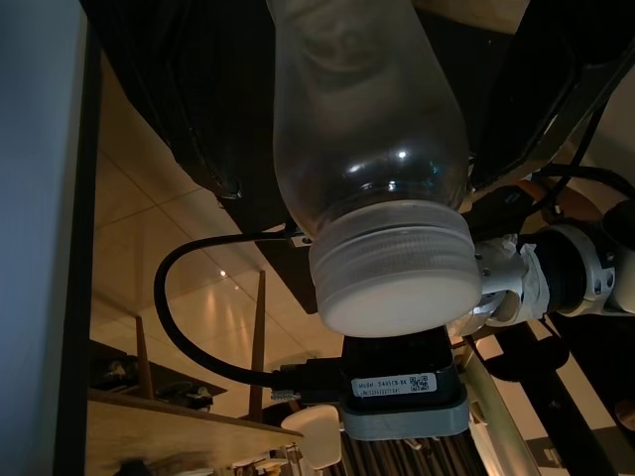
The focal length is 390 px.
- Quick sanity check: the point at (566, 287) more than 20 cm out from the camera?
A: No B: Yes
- B: Yes
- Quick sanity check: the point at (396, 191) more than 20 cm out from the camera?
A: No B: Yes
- A: No
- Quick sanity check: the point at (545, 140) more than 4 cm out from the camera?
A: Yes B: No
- A: Yes
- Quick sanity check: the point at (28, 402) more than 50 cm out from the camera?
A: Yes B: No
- B: No
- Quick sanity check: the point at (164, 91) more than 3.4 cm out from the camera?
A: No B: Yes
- B: Yes
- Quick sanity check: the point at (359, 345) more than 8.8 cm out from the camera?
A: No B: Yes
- B: Yes
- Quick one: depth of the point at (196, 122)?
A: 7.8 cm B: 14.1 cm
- A: 7.8 cm
